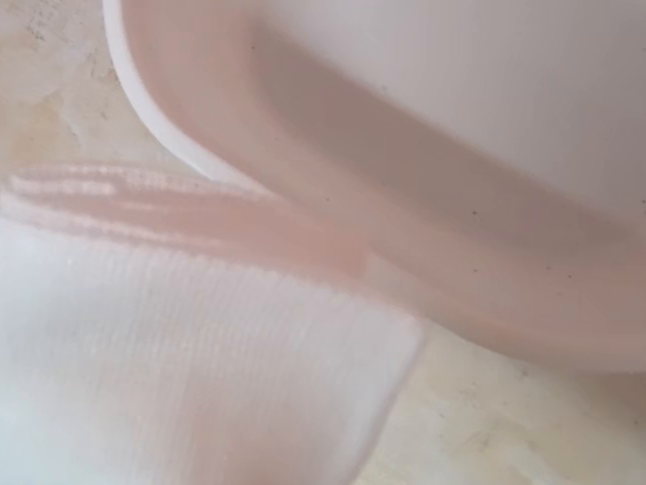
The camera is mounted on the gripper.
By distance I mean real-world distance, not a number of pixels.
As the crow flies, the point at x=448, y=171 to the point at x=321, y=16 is 5.9 centimetres.
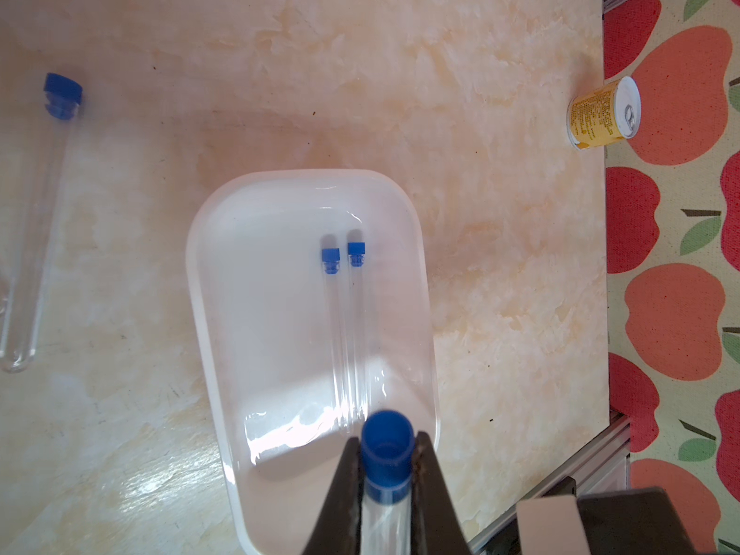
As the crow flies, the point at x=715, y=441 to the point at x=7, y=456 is 85.3 centimetres.
